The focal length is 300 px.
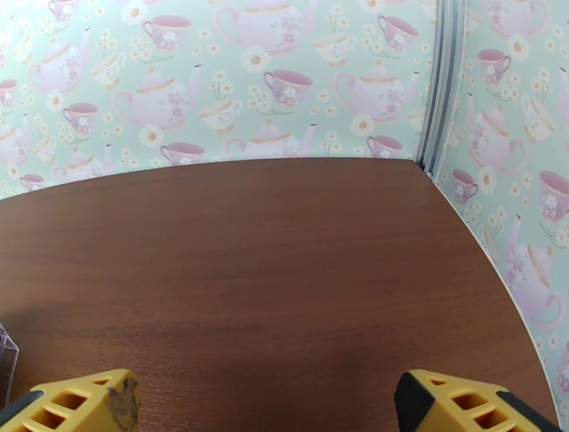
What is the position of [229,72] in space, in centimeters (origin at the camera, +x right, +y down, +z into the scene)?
(-6.9, -22.0, 35.9)

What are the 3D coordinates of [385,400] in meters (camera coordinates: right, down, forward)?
(0.072, 0.112, 0.171)

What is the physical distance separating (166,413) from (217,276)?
4.82 inches

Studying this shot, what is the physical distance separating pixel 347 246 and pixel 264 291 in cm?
9.4

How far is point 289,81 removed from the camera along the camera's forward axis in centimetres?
37.7

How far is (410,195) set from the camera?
1.165ft

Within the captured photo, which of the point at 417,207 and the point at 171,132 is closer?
the point at 417,207

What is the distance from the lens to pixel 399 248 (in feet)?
0.931

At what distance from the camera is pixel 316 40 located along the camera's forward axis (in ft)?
1.117

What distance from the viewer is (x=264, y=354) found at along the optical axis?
0.199m

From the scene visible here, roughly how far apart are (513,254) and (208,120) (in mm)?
462

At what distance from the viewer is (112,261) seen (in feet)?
0.825

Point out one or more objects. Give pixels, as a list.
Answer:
- clear stand (6,352)

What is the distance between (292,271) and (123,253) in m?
0.162

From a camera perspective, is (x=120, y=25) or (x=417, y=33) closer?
(x=120, y=25)

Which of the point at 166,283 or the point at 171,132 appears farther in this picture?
the point at 171,132

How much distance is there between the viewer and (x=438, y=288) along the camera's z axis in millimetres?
245

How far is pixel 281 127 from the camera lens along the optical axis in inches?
16.68
